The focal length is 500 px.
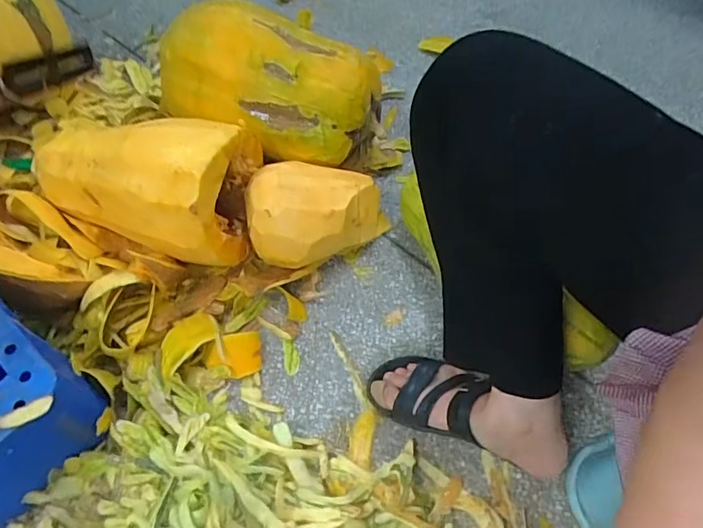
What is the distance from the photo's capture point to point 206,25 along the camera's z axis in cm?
65.3

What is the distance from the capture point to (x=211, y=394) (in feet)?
2.075

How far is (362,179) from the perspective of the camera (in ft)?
2.233

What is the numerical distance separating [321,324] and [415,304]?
0.438 ft

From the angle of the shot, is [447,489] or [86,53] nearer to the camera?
[447,489]

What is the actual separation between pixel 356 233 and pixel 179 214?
0.239 meters

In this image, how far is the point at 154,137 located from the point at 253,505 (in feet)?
1.398

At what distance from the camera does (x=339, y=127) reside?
0.654 m

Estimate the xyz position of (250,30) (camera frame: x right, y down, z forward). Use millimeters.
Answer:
(-127, -291, 628)

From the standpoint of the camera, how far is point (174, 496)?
20.79 inches

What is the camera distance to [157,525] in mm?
500

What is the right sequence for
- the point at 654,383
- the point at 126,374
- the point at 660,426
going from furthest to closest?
the point at 126,374 > the point at 654,383 > the point at 660,426

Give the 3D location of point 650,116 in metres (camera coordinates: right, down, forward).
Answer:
(0.213, -0.105, 0.358)

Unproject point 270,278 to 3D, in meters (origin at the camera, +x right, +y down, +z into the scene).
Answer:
(-0.112, 0.020, 0.692)

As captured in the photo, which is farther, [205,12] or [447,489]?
[205,12]

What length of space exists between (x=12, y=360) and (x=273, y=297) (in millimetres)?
309

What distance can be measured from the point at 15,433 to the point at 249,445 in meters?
0.234

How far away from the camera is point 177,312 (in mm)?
646

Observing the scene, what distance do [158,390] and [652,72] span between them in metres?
0.903

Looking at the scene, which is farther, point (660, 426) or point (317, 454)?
point (317, 454)

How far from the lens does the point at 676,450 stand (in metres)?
0.292

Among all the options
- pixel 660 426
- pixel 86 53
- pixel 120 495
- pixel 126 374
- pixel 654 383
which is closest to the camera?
pixel 660 426

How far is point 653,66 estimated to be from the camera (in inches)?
32.88
